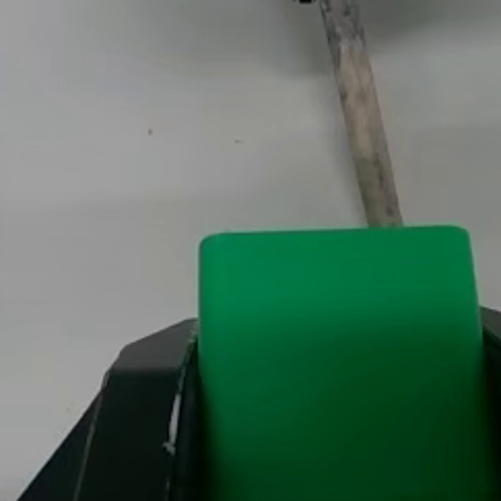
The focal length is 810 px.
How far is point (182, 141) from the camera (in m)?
0.116
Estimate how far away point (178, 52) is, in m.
0.121
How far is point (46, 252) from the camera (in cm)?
11.3
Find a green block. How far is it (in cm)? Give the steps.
Position in the image: (347, 370)
Endpoints: (200, 380), (482, 366)
Apparent size = √((482 − 200)² + (380 − 366)²) = 282 px
Real size ≈ 2.7 cm
Distance = focal length × real size ÷ apparent size = 810 × 2.7 ÷ 282 = 7.8 cm
